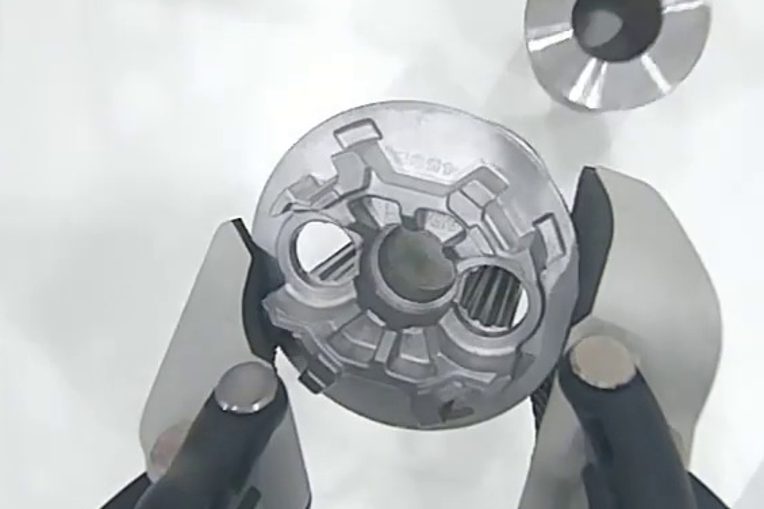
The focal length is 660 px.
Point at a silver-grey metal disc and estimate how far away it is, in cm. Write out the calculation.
Position in the image: (619, 7)
Opposite edges: (525, 16), (710, 16)
Size in the image = 710 − 525 = 185 px
Actual size ≈ 4.0 cm
Distance from the camera = focal length × actual size ÷ size in the image = 660 × 4.0 ÷ 185 = 14.3 cm
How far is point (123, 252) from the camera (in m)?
0.225
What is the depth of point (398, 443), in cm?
22.1
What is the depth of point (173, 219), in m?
0.220
